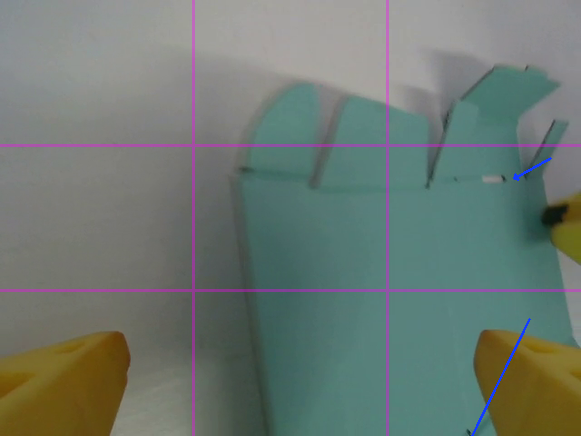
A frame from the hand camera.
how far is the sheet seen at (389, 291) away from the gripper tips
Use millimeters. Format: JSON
{"value_mm": 108}

